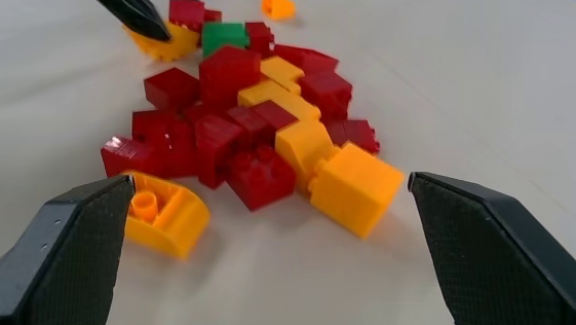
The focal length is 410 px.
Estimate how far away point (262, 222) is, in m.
0.230
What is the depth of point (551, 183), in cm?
25.9
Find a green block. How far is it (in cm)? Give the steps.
Location: (218, 35)
Opposite edges: (203, 41), (246, 30)
Apparent size = √((246 − 203)² + (41 − 30)²) = 44 px
True size ≈ 3.9 cm
Depth = focal length × true size ÷ apparent size = 410 × 3.9 ÷ 44 = 36.3 cm
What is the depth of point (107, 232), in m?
0.084
